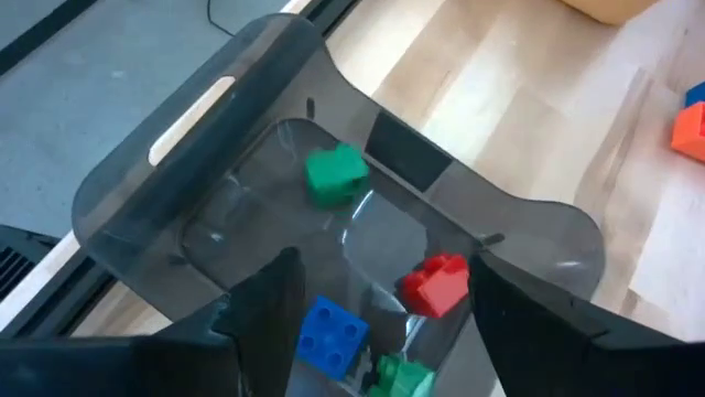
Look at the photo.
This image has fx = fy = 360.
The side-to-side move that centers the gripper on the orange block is 9 inches right.
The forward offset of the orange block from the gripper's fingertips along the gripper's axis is 7 inches.
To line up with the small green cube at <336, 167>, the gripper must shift left.
